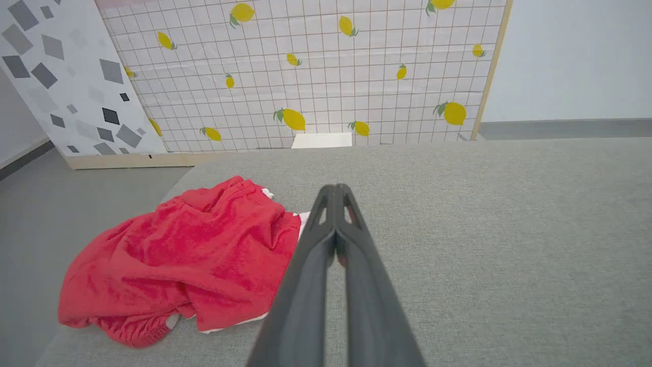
Question: How far is pixel 190,78 from me, looking through this camera? Report lengths in centimetres. Round it. Don't use digits.
Answer: Eighty-nine centimetres.

Question: Tell me if pixel 362,35 is farther away than pixel 237,239.
Answer: Yes.

Question: I want to know how far pixel 68,177 is from the camera. Report lengths in centimetres. Round it. Don't use digits.
Answer: One hundred nineteen centimetres.

Question: Tell me the distance between the camera and pixel 142,143. Report lengths in centimetres. Round it. Don't use digits.
Answer: One hundred seven centimetres.

Question: Camera-to-pixel 91,281 range? Report lengths in centimetres. Round it. Don't use digits.
Answer: Twenty-two centimetres.

Question: Determine whether pixel 570,260 is located at a distance greater than 40 centimetres from the camera.
Answer: No.

